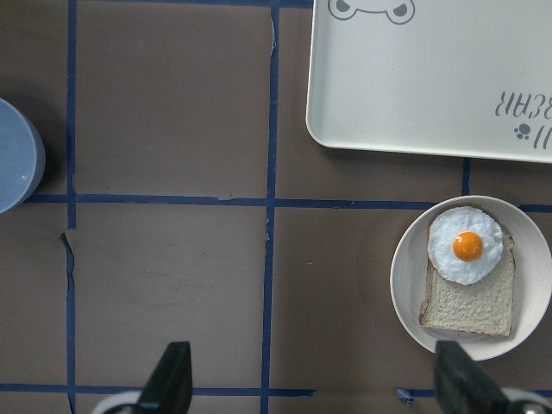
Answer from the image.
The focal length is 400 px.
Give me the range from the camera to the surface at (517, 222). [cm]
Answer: 47.4 centimetres
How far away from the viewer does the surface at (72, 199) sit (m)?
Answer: 0.480 metres
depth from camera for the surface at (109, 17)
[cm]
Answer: 47.1 centimetres
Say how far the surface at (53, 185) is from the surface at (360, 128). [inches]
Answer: 14.7 inches
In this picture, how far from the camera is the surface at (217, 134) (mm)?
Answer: 481 millimetres
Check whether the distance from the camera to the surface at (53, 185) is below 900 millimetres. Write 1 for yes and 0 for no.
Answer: 1
